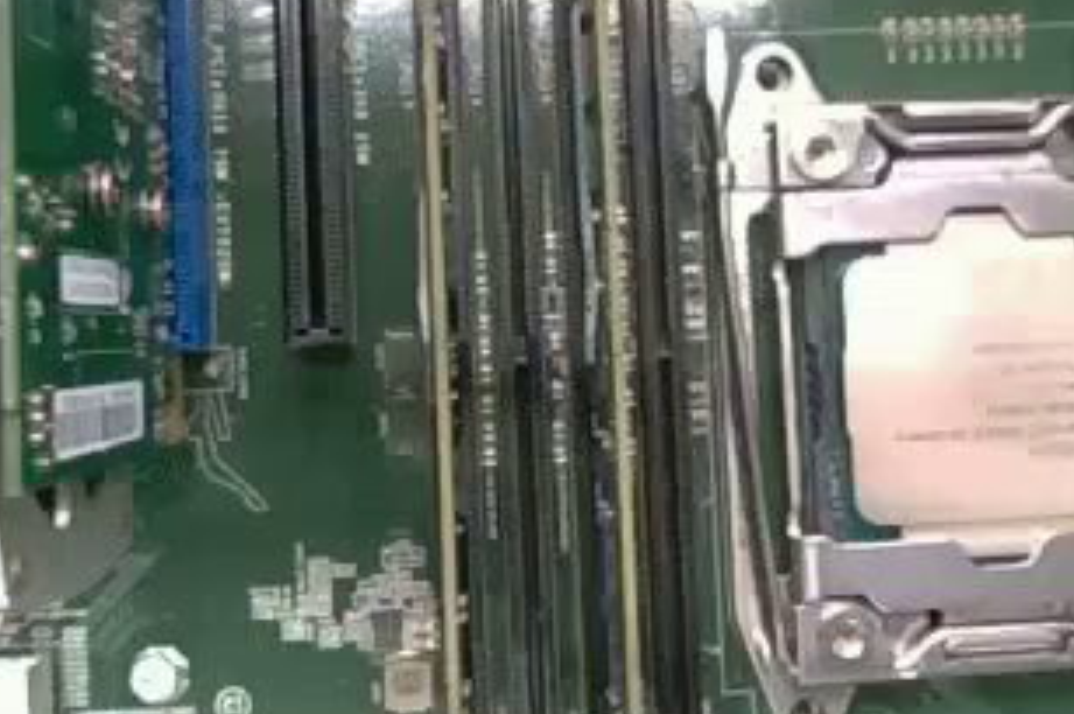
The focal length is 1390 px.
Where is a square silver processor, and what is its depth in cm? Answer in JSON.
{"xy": [991, 372], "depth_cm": 19.8}
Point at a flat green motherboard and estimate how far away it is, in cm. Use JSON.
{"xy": [337, 572], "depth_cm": 19.9}
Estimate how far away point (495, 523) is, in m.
0.199
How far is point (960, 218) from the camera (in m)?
0.201
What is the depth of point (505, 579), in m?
0.199
